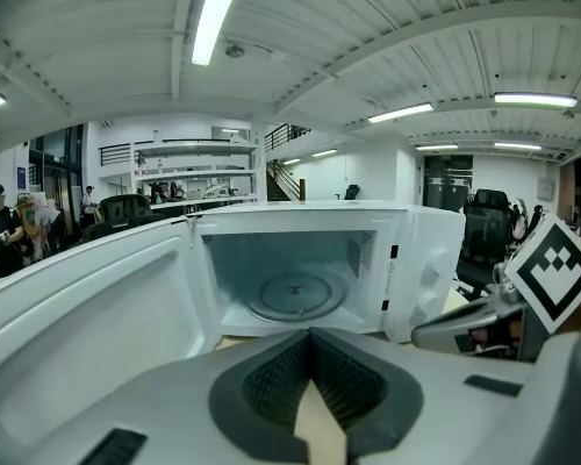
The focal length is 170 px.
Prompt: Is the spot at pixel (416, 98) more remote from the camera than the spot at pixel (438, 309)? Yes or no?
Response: yes

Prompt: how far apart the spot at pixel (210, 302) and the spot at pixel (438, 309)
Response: 41 cm

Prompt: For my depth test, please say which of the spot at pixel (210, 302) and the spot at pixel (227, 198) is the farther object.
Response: the spot at pixel (227, 198)

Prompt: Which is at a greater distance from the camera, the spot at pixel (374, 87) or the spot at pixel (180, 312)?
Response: the spot at pixel (374, 87)

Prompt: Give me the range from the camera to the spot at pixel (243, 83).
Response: 233 cm

